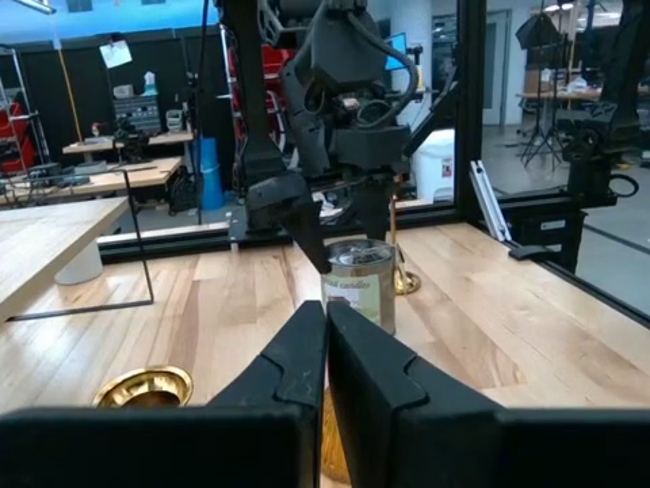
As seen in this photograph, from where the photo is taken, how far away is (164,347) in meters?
0.463

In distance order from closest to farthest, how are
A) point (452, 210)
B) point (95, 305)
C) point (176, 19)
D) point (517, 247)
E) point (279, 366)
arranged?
1. point (279, 366)
2. point (95, 305)
3. point (517, 247)
4. point (452, 210)
5. point (176, 19)

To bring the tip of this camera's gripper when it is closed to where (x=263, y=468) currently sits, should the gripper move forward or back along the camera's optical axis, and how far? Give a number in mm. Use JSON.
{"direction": "back", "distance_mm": 74}

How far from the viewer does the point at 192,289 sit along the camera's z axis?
1.998 feet

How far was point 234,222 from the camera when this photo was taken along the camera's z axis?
80.4 cm

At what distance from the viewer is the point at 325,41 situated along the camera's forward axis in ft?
1.135

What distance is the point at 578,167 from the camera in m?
0.849

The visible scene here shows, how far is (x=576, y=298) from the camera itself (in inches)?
20.40

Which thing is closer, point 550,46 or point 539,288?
point 539,288

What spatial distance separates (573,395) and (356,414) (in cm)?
35.7

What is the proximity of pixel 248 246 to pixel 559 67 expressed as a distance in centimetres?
405.2

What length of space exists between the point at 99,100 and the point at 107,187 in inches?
112.60

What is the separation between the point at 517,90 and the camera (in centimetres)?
413.0

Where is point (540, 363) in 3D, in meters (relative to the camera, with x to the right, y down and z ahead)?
(0.192, 0.107, 0.408)

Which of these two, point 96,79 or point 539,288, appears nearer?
point 539,288

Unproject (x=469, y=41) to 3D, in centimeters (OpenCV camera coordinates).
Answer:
(22.4, -31.8, 71.0)

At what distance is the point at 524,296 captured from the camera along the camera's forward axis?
20.92 inches

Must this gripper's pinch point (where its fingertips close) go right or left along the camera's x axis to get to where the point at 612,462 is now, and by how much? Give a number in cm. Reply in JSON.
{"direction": "right", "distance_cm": 2.4}

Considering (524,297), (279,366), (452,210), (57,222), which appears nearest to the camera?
(279,366)

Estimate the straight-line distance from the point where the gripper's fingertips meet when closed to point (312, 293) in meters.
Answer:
0.464

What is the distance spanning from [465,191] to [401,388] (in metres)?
0.776

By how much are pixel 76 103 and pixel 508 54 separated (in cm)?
418.2

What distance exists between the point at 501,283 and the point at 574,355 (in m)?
0.158

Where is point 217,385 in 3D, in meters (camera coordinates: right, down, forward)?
(-0.100, 0.131, 0.396)

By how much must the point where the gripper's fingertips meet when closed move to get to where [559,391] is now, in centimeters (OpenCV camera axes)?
(19.0, 9.9, 26.1)

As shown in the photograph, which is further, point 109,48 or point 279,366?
point 109,48

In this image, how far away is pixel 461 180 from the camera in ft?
2.602
